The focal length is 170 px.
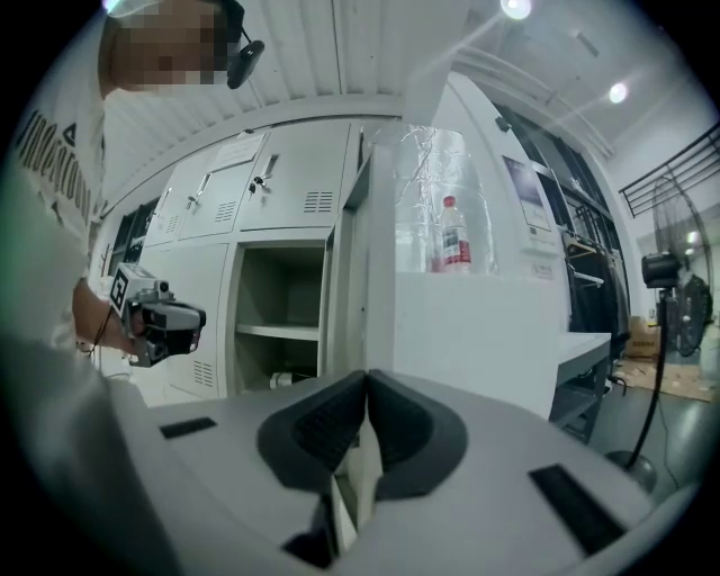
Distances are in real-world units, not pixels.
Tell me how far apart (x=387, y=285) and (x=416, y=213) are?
0.402 metres

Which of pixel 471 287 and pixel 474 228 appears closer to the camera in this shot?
pixel 471 287

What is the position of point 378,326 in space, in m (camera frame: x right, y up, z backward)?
(0.009, -0.028, -0.114)

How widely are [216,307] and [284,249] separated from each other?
23.7 centimetres

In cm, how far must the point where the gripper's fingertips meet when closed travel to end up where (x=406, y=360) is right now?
19.3

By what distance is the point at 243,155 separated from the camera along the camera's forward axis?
0.420 m

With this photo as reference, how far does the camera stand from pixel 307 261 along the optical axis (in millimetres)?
596

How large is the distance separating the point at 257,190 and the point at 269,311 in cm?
40.5

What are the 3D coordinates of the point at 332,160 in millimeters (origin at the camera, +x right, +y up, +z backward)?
(-94, 353, -407)

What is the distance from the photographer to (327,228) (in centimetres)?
37.1

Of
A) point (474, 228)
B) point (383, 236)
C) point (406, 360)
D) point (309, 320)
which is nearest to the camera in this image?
point (383, 236)

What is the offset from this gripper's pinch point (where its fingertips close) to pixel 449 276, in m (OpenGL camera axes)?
(0.159, 0.072, -0.185)

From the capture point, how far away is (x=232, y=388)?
13.14 inches

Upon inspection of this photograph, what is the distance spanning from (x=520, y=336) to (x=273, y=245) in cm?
60.0

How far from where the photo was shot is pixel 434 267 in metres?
0.410

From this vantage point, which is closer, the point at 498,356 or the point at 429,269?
the point at 498,356

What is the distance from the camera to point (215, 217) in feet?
1.262

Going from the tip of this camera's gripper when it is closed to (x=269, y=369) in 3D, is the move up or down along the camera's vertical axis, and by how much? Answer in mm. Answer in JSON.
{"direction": "down", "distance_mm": 265}

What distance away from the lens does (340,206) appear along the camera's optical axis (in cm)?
38.1

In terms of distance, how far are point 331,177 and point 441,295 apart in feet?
1.290

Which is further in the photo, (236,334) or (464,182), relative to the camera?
(464,182)

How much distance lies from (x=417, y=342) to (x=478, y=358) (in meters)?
0.128

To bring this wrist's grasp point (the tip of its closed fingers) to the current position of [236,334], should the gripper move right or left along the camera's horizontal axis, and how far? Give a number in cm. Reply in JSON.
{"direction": "left", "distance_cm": 33.3}

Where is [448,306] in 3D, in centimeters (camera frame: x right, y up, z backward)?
(14.6, -3.6, -28.4)

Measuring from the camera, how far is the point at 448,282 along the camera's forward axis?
0.290 meters

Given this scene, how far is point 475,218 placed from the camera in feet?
1.504

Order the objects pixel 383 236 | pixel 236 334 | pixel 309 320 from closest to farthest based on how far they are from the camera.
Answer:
1. pixel 383 236
2. pixel 236 334
3. pixel 309 320
